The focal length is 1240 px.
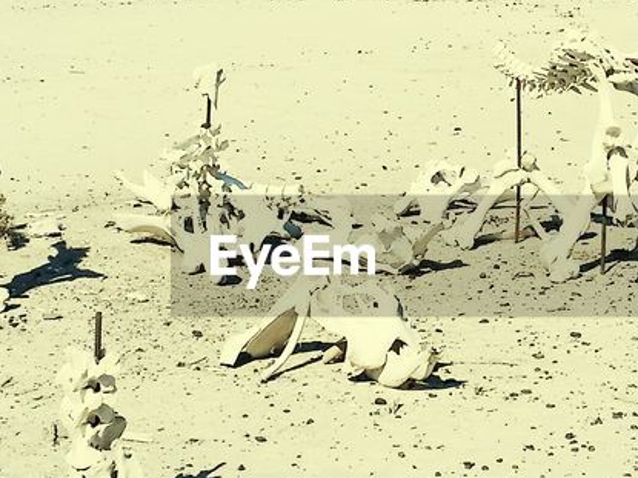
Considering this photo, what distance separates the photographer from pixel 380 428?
638cm

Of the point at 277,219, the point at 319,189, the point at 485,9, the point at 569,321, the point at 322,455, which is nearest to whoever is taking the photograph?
the point at 322,455

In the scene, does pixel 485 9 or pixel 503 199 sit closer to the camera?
pixel 503 199

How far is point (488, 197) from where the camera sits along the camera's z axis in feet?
28.9

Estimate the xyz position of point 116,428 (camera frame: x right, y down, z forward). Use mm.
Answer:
(-872, 825, 5531)

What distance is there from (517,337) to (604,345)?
0.54 meters

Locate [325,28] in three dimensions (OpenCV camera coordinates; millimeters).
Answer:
(107, -2882, 17116)

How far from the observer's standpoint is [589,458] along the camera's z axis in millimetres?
5900

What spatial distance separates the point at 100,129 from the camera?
508 inches

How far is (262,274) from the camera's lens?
28.9 ft

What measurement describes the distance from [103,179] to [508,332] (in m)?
5.07

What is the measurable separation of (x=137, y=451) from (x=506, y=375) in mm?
2067

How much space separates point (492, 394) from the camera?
6.67m

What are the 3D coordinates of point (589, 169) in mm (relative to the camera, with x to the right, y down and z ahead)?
(1830, -469, 8238)

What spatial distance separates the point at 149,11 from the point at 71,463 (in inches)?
569

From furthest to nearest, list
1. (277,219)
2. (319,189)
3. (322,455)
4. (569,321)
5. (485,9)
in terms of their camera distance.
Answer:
(485,9) → (319,189) → (277,219) → (569,321) → (322,455)

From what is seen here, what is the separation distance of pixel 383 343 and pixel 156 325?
5.95 ft

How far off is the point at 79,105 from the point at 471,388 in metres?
8.13

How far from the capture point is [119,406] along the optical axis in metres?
6.82

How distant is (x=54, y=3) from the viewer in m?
20.2

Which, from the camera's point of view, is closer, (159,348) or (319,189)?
(159,348)

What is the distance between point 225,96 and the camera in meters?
13.8

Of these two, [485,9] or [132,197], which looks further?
[485,9]
